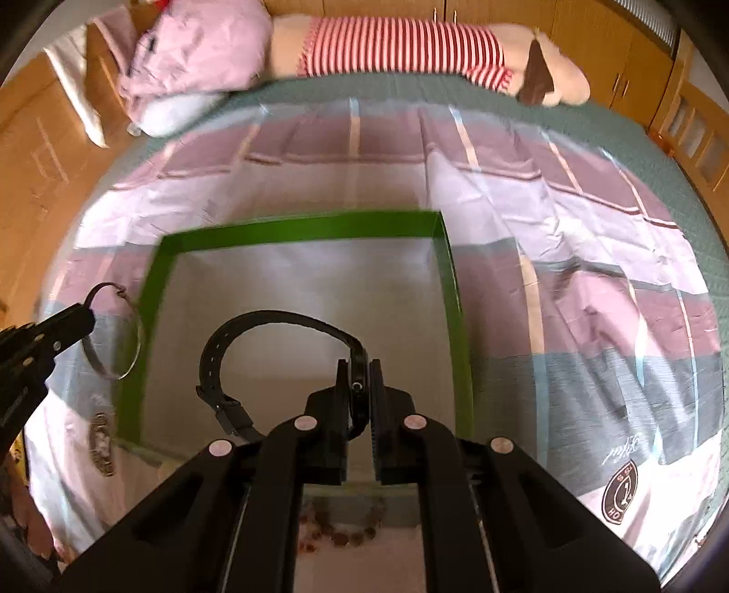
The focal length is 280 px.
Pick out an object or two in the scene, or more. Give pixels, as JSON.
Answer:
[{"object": "beaded bracelet", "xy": [340, 538]}, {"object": "black wristwatch", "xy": [274, 322]}]

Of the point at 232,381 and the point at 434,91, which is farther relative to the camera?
the point at 434,91

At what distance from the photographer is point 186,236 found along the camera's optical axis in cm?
23.5

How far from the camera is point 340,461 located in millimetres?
63

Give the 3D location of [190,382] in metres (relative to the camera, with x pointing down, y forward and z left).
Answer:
(0.085, 0.233, 0.169)

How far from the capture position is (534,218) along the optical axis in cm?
30.5

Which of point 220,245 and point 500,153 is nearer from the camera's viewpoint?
point 220,245

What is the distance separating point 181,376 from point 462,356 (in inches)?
10.25

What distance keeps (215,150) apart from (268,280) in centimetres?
33.6

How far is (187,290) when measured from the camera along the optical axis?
0.903 ft

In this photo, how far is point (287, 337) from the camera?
24.3cm

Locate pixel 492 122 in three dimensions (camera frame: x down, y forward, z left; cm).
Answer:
(-32.9, 41.2, -24.9)

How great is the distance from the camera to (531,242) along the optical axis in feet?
0.945

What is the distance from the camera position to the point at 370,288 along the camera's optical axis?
268mm

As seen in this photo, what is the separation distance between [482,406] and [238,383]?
0.216 m

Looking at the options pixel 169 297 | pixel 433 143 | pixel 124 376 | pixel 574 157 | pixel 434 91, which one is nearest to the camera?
pixel 124 376

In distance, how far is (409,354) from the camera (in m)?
0.237

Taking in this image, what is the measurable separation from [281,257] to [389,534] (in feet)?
0.902
